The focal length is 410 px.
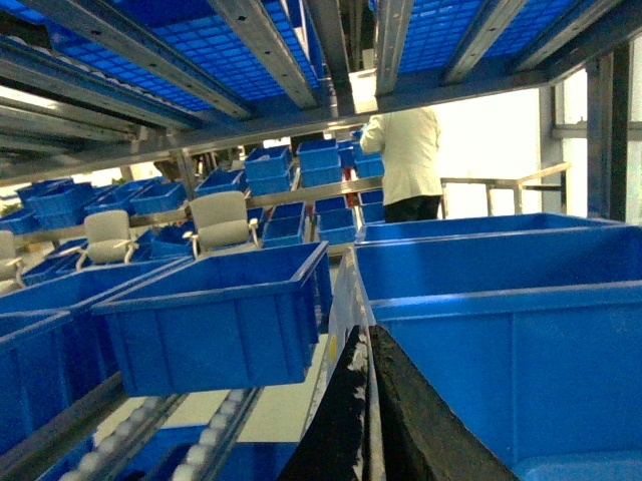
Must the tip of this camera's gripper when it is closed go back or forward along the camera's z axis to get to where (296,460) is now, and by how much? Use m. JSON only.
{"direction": "back", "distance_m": 0.040}

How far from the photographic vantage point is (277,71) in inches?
24.20

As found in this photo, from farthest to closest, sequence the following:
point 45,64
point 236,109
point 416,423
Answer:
point 236,109, point 45,64, point 416,423

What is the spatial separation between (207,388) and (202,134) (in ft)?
1.841

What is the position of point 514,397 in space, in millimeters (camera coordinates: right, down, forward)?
(157, 129, 346)

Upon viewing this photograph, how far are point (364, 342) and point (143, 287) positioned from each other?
2.435 ft

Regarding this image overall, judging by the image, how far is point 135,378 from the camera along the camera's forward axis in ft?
2.164

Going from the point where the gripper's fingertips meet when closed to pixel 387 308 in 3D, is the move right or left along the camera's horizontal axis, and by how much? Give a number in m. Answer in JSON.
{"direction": "right", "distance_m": 0.037}

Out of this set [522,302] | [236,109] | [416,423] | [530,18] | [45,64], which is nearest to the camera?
[416,423]

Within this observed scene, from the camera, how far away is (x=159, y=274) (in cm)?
88.9

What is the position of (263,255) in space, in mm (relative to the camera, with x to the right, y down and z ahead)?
(-168, 17, 988)

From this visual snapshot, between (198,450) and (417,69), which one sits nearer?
(198,450)

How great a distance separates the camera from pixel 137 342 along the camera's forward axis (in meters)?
0.644

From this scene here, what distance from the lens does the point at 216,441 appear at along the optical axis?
52.3 centimetres

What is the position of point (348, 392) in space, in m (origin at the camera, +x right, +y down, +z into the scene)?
(0.003, 0.026, 0.073)

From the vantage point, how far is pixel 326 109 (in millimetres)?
882

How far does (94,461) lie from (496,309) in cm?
53.1

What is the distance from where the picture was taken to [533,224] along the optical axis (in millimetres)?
864

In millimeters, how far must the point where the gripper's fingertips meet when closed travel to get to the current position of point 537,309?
276

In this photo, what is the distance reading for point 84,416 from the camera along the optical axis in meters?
0.620

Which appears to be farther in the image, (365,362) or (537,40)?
(537,40)

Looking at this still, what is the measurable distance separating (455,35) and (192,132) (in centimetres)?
58.4

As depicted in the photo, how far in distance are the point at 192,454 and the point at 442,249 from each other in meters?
0.469

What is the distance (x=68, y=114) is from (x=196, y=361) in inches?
20.64

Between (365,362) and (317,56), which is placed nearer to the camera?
(365,362)

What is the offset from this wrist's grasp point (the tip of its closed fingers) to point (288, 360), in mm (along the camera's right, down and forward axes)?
(-77, 155, 535)

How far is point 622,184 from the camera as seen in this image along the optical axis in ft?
2.504
